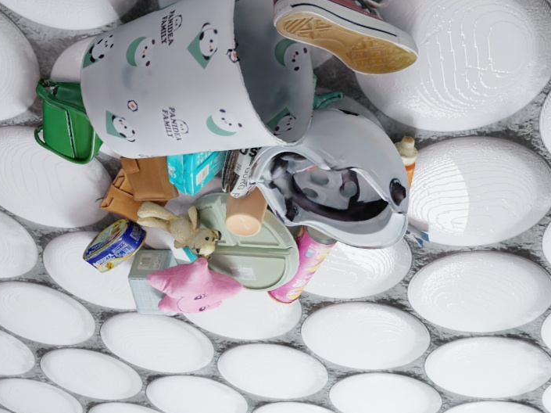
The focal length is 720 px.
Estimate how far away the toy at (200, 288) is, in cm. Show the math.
Edges: (158, 308), (239, 282)
Real size across the view ~ 15.9 cm
Apparent size = sqrt((239 - 158)**2 + (308 - 282)**2) = 85 px
Distance = focal length * real size / apparent size = 720 * 15.9 / 85 = 134.7 cm
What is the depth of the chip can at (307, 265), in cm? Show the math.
Edges: (320, 232), (281, 302)
Real size across the view ~ 15.1 cm
Apparent size = sqrt((320 - 281)**2 + (302 - 232)**2) = 80 px
Distance = focal length * real size / apparent size = 720 * 15.1 / 80 = 135.9 cm
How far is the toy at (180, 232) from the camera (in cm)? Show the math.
Edges: (142, 202), (215, 249)
Real size across the view ~ 15.5 cm
Apparent size = sqrt((215 - 142)**2 + (249 - 202)**2) = 87 px
Distance = focal length * real size / apparent size = 720 * 15.5 / 87 = 128.3 cm
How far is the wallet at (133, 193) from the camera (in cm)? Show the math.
Edges: (103, 196), (177, 196)
Real size across the view ~ 13.3 cm
Apparent size = 177 - 103 = 74 px
Distance = focal length * real size / apparent size = 720 * 13.3 / 74 = 129.4 cm
